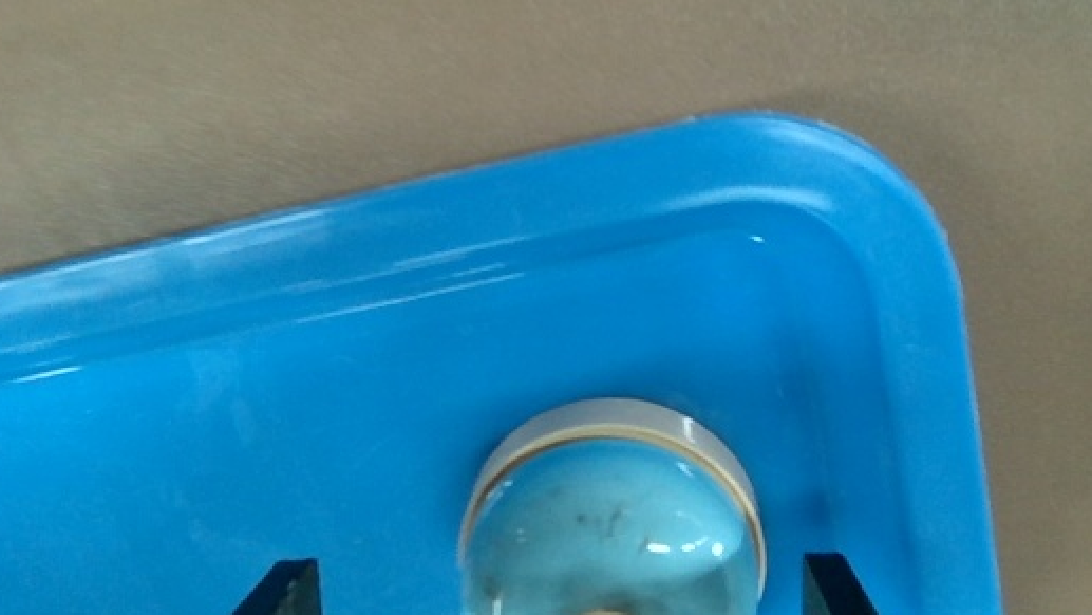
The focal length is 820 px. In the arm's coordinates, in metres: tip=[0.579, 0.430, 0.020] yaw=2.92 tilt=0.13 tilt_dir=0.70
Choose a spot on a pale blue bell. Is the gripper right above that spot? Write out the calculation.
Pale blue bell: pixel (611, 578)
Spot straight below the gripper: (561, 571)
Gap right in the picture ≈ 0.011 m
Gap up in the picture ≈ 0.010 m
Picture right, in the arm's axes = (cos(yaw), sin(yaw)) = (cos(2.92), sin(2.92)) = (-0.976, 0.220)
Picture up, in the arm's axes = (-sin(yaw), cos(yaw)) = (-0.220, -0.976)
Move = gap right × picture right + gap up × picture up = 0.011 × (-0.976, 0.220) + 0.010 × (-0.220, -0.976) = (-0.013, -0.007) m
Goal = tip + move = (0.579, 0.430) + (-0.013, -0.007) = (0.566, 0.423) m
Length of the move = √((-0.013)² + (-0.007)²) = 0.015 m
Lined up (within 0.02 m)? 0.015 < 0.02, so yes
